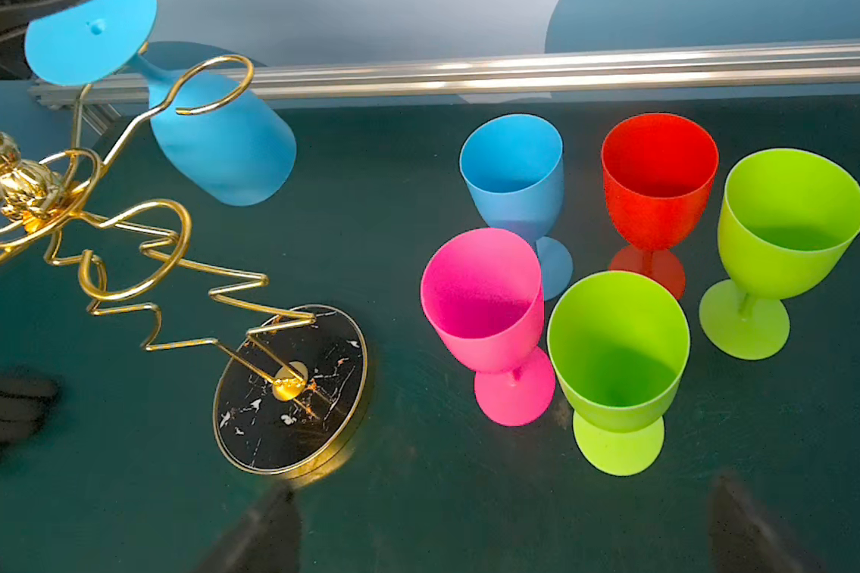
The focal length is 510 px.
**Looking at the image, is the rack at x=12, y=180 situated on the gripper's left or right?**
left

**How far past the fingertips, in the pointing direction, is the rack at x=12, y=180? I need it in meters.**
0.188 m

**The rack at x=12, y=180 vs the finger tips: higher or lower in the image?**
higher

